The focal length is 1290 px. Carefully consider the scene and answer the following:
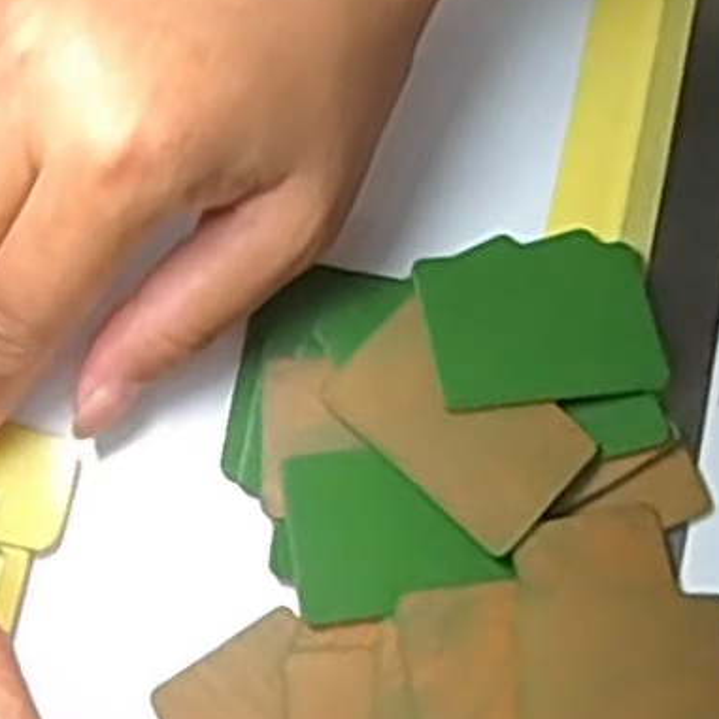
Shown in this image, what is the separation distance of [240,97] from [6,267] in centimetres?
5.3

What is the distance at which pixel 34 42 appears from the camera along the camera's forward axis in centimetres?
21.6

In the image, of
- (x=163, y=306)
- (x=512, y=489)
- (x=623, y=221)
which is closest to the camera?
(x=163, y=306)

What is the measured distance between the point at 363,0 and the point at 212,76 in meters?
0.036

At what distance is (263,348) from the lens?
0.288 metres

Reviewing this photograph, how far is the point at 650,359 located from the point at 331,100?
0.319 ft

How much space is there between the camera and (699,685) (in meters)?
0.280

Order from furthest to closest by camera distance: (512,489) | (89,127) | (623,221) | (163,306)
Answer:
(623,221)
(512,489)
(163,306)
(89,127)

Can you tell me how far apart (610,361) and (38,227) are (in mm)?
131

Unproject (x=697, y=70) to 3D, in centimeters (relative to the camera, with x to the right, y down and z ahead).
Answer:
(8.1, -7.0, 32.2)

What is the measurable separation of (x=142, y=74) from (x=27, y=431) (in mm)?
92

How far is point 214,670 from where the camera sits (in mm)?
266

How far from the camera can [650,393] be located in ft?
0.953

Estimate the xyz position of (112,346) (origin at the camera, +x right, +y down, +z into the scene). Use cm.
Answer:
(-4.9, -0.3, 25.4)

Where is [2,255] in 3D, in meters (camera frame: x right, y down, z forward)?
(-0.065, -0.019, 0.229)

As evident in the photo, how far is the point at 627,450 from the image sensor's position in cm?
28.7

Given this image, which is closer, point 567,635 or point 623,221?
point 567,635

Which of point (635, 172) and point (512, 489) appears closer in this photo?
point (512, 489)

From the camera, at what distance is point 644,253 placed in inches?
11.99

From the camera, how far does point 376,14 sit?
0.799 ft

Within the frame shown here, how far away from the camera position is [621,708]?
0.893ft

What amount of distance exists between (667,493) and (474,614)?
0.174ft

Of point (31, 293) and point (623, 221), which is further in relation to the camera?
point (623, 221)
